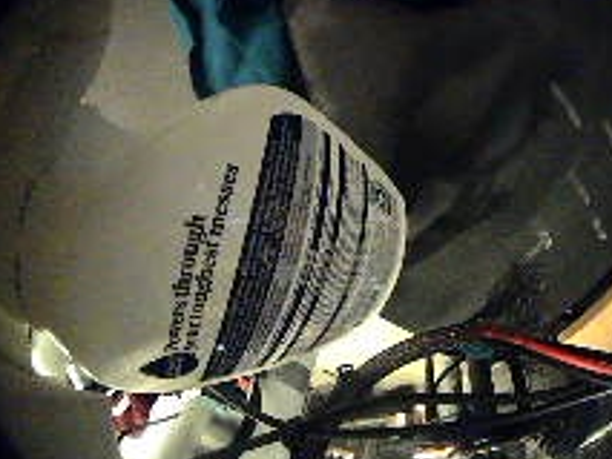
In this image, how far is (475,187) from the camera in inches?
5.87

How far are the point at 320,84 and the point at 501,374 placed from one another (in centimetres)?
257.9

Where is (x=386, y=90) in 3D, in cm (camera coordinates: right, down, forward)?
(6.0, -10.9, 14.0)

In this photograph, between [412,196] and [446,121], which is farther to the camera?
[412,196]

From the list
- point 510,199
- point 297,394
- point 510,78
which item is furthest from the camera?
point 297,394

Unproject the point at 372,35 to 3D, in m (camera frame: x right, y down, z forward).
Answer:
(0.045, -0.148, 0.121)

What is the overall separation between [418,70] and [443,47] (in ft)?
0.10

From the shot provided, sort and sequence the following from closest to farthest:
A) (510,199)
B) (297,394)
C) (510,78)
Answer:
(510,78), (510,199), (297,394)

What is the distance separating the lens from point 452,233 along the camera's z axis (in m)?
0.18

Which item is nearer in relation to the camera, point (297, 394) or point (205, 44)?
point (205, 44)

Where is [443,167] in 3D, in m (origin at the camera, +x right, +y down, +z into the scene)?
(0.114, -0.052, 0.152)

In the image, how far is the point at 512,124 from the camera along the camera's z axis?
0.11m

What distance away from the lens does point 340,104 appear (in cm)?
15.9

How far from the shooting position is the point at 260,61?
0.15m

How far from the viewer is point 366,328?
1.57m

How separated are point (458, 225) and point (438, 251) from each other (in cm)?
3.4

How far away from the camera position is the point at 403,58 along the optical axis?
123mm

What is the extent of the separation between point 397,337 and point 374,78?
1.81 metres

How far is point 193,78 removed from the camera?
0.555 feet

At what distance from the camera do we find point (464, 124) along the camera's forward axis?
0.425 feet

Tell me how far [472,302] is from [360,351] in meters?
1.89

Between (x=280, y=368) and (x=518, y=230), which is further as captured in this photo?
(x=280, y=368)
